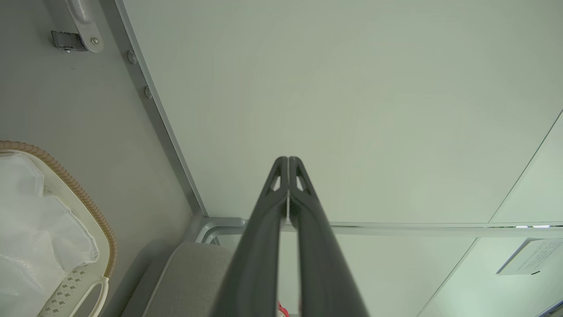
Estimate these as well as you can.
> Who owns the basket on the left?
The photo can't show who owns the basket.
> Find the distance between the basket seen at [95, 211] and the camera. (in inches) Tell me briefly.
Depth: 14.0 inches.
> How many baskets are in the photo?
One basket
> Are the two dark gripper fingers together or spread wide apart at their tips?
Close together
